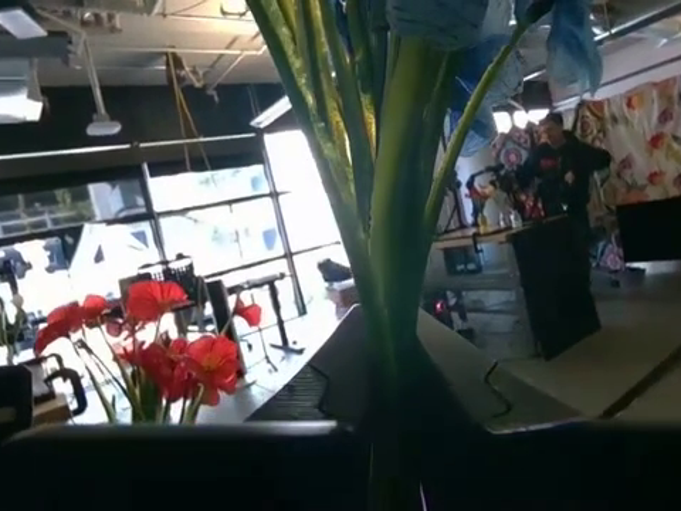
Between the point at [179, 219] and the point at [532, 172], the one that lies farther from the camera is the point at [179, 219].
The point at [460, 307] is at a depth of 12.3 ft.
In this photo, of the point at [291, 409] and the point at [67, 165], the one closer to the camera is the point at [291, 409].
The distance from the camera to the point at [660, 26] comes out to 13.8 ft.
Relative to the camera, the point at [578, 354] sits at a depth of 9.7 ft.
Measured in 3D, the distance from the point at [67, 165] to the point at [291, 409] is 15.4 ft.
